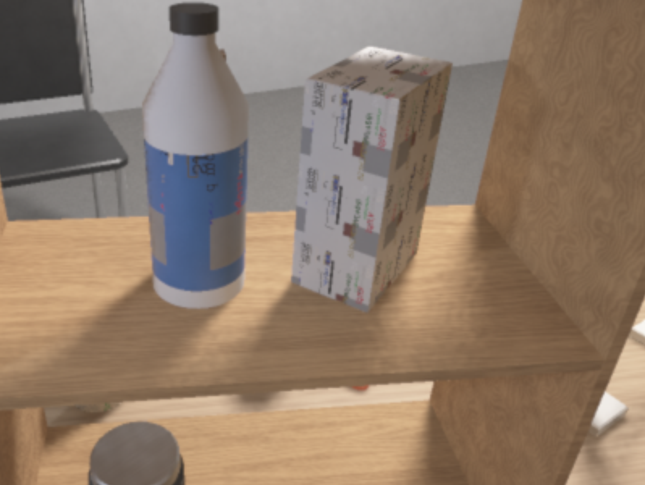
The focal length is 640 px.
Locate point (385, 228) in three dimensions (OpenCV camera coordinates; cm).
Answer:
(4.1, -1.0, 44.1)

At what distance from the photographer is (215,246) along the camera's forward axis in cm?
43.1

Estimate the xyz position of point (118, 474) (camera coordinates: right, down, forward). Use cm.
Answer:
(-15.0, 17.0, 46.5)

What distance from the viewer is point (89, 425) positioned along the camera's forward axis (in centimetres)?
67.2

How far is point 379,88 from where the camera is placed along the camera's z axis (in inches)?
15.70

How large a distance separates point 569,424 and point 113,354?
1.081ft

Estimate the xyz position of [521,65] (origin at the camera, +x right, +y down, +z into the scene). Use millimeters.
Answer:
(157, -142, 530)

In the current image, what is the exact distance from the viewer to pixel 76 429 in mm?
666

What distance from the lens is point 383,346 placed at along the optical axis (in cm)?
44.0

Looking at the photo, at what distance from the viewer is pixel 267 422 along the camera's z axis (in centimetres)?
70.3

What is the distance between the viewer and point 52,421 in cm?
68.3

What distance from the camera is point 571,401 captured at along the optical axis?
49.1cm

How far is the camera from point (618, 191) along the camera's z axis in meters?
0.43
